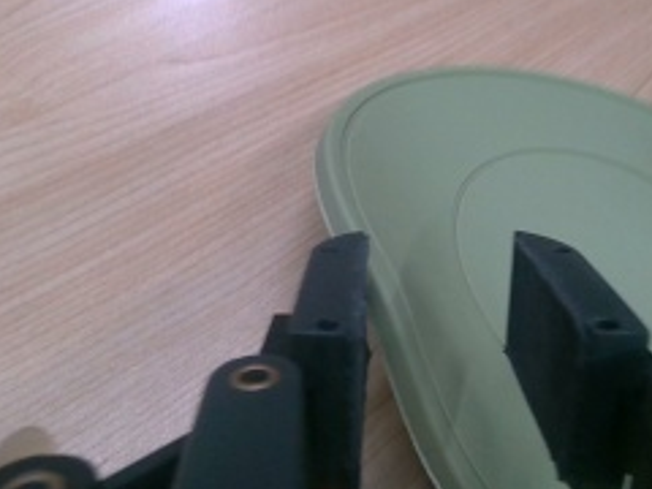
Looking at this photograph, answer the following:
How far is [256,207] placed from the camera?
0.164m

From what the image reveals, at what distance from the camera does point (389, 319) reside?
0.121 metres

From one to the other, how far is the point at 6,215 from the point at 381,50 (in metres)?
0.127

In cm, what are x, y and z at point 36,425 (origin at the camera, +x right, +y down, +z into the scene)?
(-6.1, 3.8, 12.8)

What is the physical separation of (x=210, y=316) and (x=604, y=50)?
18.5 cm

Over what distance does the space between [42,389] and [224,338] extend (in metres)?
0.040

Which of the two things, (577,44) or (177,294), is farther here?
(577,44)

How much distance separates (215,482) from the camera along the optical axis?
0.183ft

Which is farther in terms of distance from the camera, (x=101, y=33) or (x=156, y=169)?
(x=101, y=33)

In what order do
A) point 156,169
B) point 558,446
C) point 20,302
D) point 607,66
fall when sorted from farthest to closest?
1. point 607,66
2. point 156,169
3. point 20,302
4. point 558,446

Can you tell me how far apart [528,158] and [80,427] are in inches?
5.45

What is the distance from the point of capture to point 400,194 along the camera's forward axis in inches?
6.36

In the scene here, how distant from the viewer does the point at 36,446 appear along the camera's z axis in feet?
0.413

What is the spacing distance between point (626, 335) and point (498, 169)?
109mm

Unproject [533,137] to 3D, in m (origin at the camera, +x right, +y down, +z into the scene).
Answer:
(0.065, -0.033, 0.178)

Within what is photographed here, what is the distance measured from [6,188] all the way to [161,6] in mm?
83

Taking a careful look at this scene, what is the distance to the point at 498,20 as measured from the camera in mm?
224

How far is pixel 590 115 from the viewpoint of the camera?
0.184 meters

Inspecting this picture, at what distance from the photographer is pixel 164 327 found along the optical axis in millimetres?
143

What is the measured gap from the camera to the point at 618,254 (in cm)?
16.1

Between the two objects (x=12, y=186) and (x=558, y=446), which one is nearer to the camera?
(x=558, y=446)

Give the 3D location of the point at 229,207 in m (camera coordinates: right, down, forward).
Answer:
(-0.026, -0.010, 0.163)

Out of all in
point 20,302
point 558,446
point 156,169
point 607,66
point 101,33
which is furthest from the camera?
point 607,66
